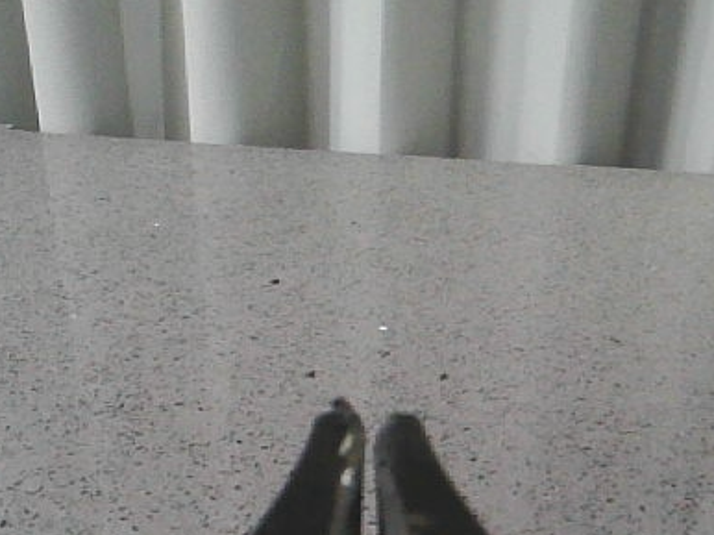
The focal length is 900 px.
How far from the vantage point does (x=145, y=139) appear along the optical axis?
707 mm

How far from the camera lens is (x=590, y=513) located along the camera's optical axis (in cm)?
33.5

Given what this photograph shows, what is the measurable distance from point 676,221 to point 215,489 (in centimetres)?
36.1

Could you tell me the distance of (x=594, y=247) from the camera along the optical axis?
53.9 centimetres

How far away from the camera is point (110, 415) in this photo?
38.7cm

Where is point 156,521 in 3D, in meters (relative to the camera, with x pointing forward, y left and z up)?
(0.330, 0.072, -0.090)

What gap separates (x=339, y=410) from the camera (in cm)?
38.7

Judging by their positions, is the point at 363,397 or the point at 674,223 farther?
the point at 674,223

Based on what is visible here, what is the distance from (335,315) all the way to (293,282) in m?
0.044

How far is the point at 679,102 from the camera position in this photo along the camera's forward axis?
2.119 feet

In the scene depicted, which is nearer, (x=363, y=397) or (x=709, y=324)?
(x=363, y=397)

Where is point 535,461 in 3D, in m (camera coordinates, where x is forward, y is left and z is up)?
(0.361, -0.071, -0.077)

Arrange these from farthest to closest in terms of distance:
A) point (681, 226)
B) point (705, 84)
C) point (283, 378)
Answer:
point (705, 84) → point (681, 226) → point (283, 378)

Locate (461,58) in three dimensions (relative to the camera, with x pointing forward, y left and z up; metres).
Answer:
(0.662, -0.077, 0.155)

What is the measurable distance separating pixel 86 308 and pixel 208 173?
20.1cm

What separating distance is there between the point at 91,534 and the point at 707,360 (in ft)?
0.926

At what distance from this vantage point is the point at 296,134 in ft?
2.316

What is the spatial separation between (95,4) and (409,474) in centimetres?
65.1

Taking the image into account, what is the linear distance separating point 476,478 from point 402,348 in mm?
96

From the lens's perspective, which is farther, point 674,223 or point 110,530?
point 674,223

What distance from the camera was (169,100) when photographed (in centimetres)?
69.9

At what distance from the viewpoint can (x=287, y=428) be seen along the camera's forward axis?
0.379 metres

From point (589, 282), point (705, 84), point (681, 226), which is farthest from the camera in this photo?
point (705, 84)
